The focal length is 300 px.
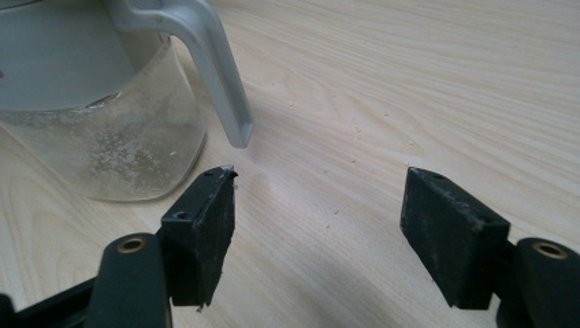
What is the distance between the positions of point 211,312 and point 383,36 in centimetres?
25.3

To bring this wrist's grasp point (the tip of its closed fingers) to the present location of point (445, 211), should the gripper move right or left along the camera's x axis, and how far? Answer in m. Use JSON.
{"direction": "right", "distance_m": 0.031}

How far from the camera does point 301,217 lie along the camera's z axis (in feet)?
0.49

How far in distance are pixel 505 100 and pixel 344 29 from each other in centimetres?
14.9

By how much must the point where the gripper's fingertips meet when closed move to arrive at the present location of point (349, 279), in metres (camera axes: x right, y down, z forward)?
(0.017, 0.044, 0.016)

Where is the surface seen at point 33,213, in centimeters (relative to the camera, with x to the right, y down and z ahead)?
(-14.3, 2.8, 16.5)

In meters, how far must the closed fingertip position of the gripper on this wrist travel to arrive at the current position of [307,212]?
0.04

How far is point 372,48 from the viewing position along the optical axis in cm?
25.1

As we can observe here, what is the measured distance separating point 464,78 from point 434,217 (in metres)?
0.18

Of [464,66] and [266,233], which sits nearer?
[266,233]

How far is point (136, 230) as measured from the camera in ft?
0.50

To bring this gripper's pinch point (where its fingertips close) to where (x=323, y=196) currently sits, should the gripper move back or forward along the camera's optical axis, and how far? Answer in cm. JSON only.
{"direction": "forward", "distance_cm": 4.5}

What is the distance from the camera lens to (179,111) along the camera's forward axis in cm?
15.5

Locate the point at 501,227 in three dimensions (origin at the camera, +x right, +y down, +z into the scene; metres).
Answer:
(0.046, 0.014, 0.064)

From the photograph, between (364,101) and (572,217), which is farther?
(364,101)

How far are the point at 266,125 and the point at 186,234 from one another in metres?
0.14

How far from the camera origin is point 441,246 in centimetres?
7.7

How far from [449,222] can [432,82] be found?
0.17 metres

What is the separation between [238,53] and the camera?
26.2cm

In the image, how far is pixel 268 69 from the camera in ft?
0.80

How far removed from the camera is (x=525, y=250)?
62 millimetres

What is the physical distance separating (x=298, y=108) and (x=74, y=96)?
5.12 inches

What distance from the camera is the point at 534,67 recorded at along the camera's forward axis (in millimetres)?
216

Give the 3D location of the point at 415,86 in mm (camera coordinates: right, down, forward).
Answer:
(90, -55, 212)

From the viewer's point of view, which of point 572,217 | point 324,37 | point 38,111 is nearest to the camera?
point 38,111

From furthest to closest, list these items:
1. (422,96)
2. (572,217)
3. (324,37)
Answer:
(324,37) → (422,96) → (572,217)
